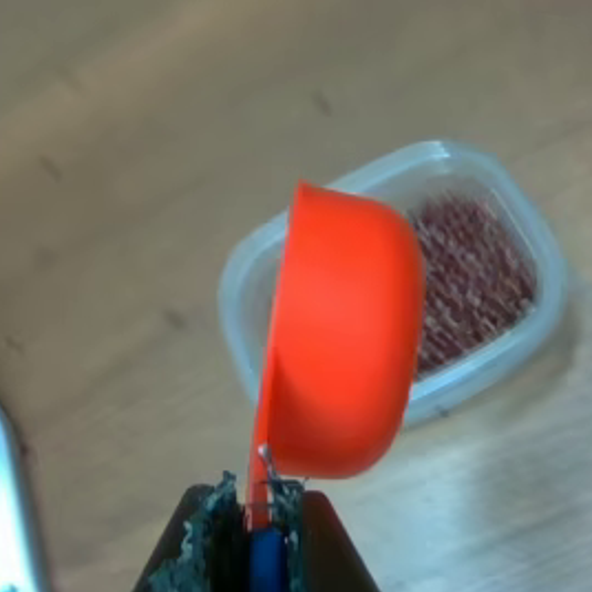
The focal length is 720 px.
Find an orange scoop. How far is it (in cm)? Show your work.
Position in the image: (345, 314)
Opposite edges: (265, 354), (410, 379)
Size in the image = √((410 - 265)² + (379 - 354)²) = 147 px
Physical size ≈ 2.7 cm
Distance = focal length · physical size / size in the image = 720 · 2.7 / 147 = 13.2 cm
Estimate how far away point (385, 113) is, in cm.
46.0
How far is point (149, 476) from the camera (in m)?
0.43
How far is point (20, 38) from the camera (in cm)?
55.1
